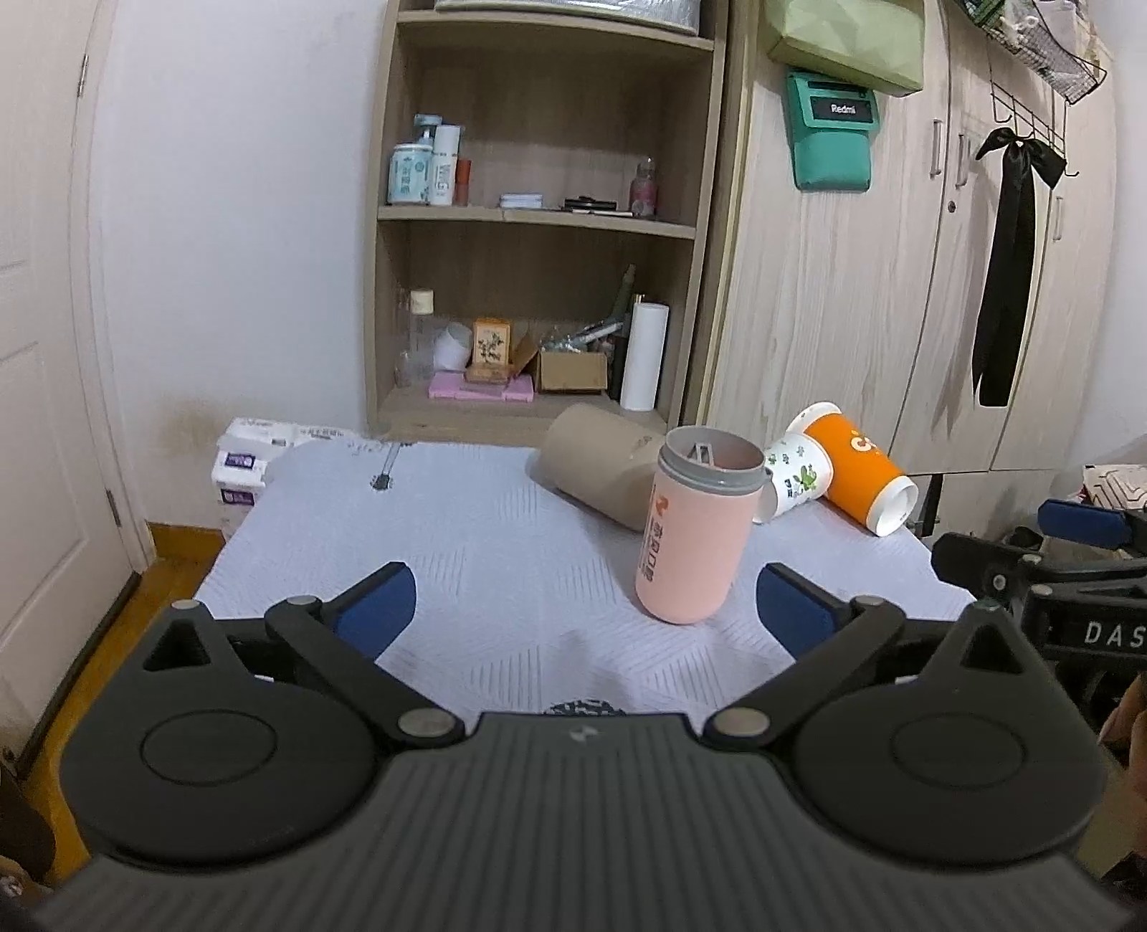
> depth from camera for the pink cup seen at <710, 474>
26.7 centimetres
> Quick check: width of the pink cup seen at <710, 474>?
5.9 centimetres
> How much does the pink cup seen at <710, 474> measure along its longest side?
12.0 centimetres
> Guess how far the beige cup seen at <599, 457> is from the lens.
39.6 centimetres
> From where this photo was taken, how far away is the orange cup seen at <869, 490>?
42.5 centimetres
